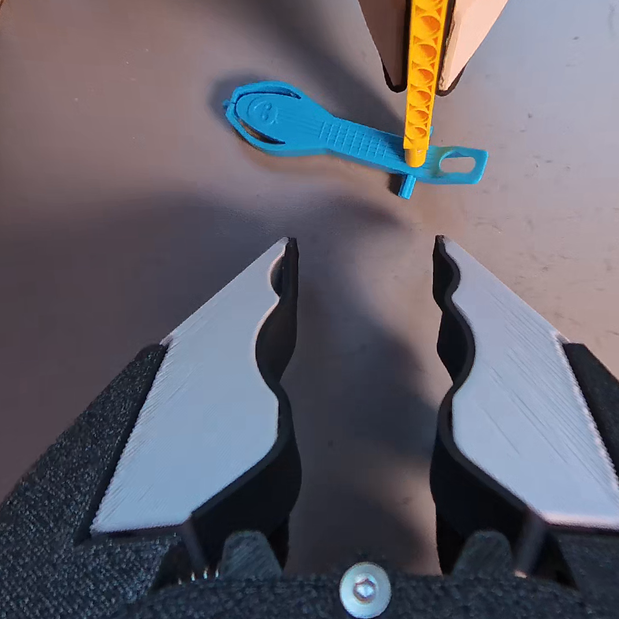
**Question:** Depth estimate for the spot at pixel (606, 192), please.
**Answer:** 155 millimeters

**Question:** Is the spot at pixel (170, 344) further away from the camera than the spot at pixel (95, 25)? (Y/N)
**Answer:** N

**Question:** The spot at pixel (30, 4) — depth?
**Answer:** 216 millimeters

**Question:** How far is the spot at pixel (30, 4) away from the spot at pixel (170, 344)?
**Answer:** 206 millimeters

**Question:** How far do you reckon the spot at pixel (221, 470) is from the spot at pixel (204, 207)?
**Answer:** 127 millimeters

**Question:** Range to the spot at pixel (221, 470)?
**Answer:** 72 millimeters

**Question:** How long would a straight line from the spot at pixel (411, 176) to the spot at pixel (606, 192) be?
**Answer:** 72 millimeters

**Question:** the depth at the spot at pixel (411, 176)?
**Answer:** 162 millimeters

